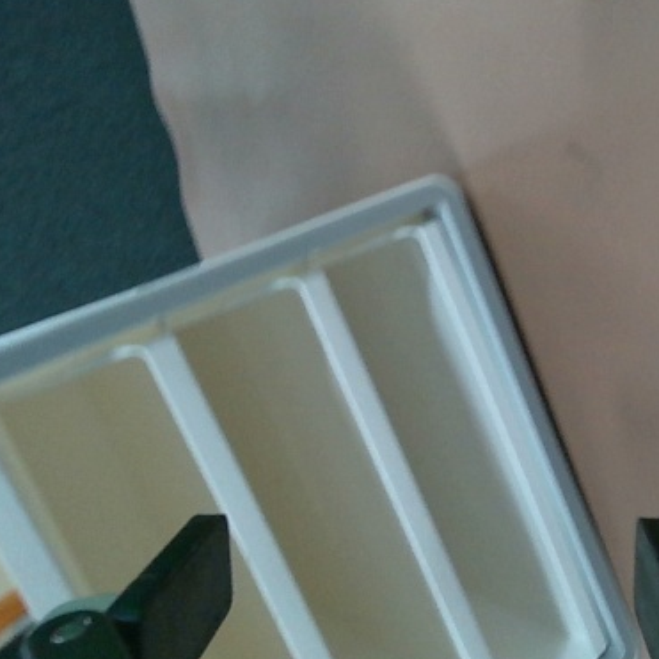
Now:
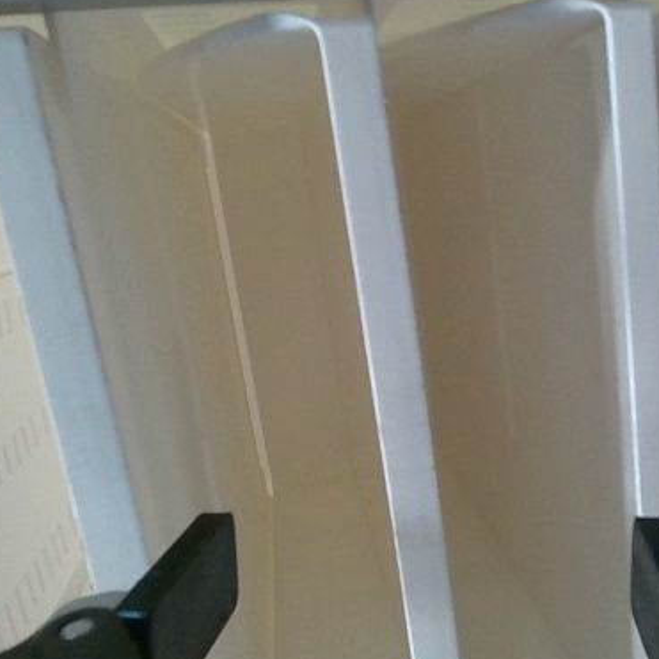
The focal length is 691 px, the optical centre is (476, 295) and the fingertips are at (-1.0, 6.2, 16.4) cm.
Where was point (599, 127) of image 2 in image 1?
[315, 339]
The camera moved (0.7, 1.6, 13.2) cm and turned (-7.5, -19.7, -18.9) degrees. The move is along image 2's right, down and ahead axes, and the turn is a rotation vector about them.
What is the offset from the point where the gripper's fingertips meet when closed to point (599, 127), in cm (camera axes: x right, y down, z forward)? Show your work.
Match in image 1: (315, 339)
Lens distortion: small
With the camera's turn undone = (315, 339) rotated by (7.5, 19.7, 18.9) degrees = (561, 234)
Shift in y = 234 - 127 = 107 px
Pixels from centre = 234 - 295 = -61 px
Depth = (focal length * move down - pixels from centre * move ahead) / shift = (691 * 1.6 - (-61) * 13.2) / 107 = (1105.6 - (-805.2)) / 107 = 1910.8 / 107 = 17.9 cm
Right of the camera = (x - centre x) * depth / focal length = (599 - 476) * 17.9 / 691 = 3.2 cm
Down from the camera = (y - centre y) * depth / focal length = (127 - 295) * 17.9 / 691 = -4.4 cm
Offset = (right, down, depth) - fingertips = (3.2, -4.4, 17.9) - (-1.0, 6.2, 16.4) = (4.2, -10.6, 1.5) cm
Between the fingers? no
